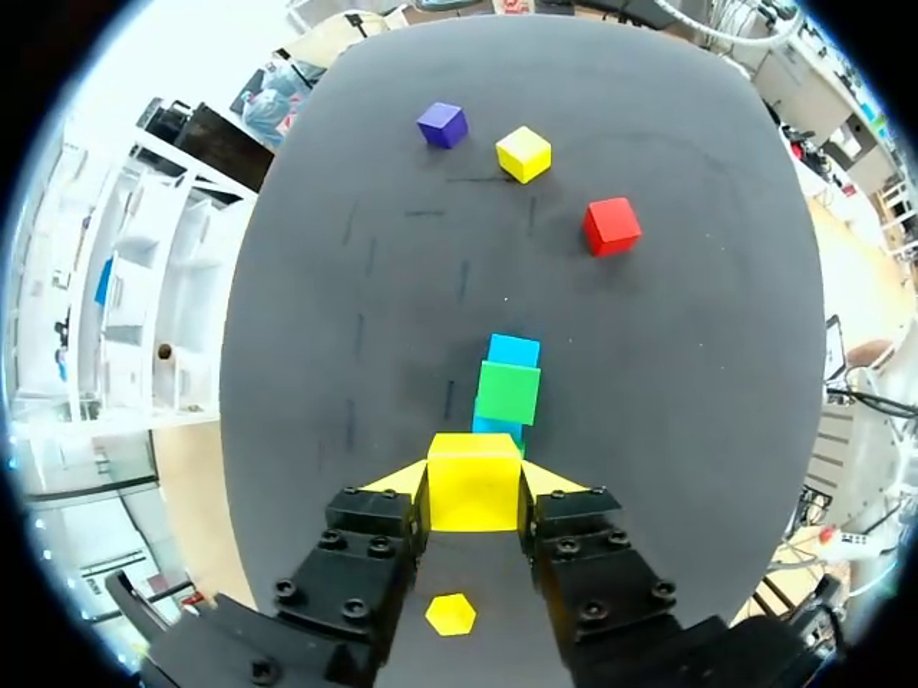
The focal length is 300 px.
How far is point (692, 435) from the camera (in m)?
0.179
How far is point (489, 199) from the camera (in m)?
0.220
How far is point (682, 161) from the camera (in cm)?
18.7
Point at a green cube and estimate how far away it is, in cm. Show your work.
Position in the image: (508, 387)
Opposite edges: (479, 389), (537, 397)
Span in the image = √((537 - 479)² + (397 - 389)²) = 59 px
True span ≈ 3.0 cm
Distance from the camera = focal length × true span / span in the image = 300 × 3.0 / 59 = 15.3 cm
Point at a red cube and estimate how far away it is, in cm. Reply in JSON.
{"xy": [610, 222], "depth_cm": 17.1}
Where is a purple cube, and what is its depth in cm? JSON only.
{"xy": [445, 128], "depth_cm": 20.4}
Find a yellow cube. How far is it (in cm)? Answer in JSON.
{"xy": [524, 154], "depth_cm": 18.5}
